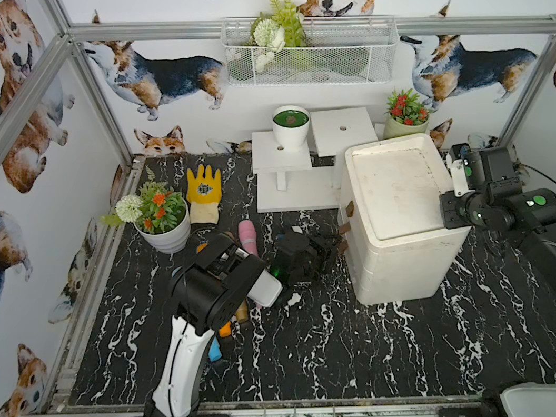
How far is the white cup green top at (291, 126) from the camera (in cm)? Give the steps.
Real size ~ 11.6 cm
Opposite edges: (291, 103), (291, 148)
Size in pixels = 148 - 103 = 45 px
Focal length ~ 390 px
Depth = focal length * real size / size in pixels = 390 * 11.6 / 45 = 100.5 cm
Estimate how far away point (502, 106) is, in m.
1.151
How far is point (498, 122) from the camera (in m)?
1.195
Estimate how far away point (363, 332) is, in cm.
88.7
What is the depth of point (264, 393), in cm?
80.6
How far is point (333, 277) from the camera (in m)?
0.974
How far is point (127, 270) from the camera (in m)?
0.989
